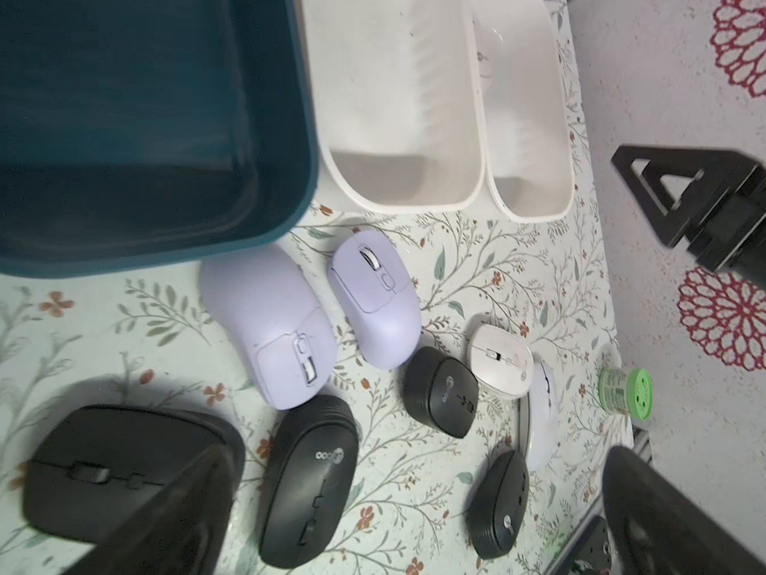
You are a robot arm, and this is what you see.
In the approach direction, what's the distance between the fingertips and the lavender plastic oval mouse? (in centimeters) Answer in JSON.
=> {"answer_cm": 18.5}
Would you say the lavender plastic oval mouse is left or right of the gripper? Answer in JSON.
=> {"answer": "left"}
